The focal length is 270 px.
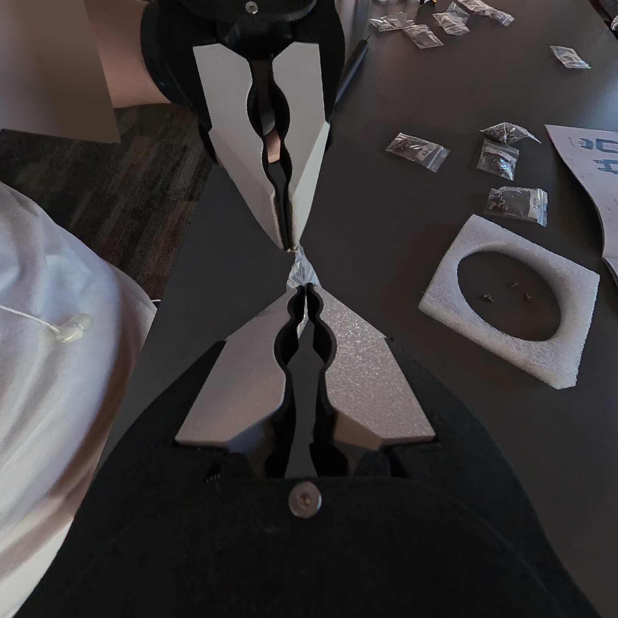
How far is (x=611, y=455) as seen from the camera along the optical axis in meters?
0.185

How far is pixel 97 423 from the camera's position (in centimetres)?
18.4

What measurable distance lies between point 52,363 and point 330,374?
7.02 inches

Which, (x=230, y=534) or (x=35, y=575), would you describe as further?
(x=35, y=575)

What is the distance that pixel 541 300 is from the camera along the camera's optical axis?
0.770 feet

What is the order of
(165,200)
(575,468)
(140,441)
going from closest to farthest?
(140,441) < (575,468) < (165,200)

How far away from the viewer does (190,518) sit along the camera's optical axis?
0.156 ft

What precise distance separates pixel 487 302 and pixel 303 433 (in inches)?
7.39

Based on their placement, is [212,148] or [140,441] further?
[212,148]

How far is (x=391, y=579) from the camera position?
0.041m

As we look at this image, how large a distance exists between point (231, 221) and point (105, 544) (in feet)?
0.803

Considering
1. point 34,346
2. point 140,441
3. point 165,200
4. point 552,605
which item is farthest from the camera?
point 165,200

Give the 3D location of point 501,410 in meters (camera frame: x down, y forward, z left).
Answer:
(0.073, 0.194, -0.139)

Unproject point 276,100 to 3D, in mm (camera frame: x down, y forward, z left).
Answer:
(-109, 142, 17)

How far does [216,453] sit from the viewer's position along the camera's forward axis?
0.203ft

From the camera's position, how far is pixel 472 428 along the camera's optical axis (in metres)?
0.066

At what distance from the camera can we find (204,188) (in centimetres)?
27.1

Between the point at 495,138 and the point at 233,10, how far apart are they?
0.332 meters

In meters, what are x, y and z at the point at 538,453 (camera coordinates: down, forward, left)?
(0.098, 0.183, -0.157)

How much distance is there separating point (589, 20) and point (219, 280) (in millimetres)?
798

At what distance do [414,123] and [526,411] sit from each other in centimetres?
33.1

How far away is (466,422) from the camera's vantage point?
6.8 cm
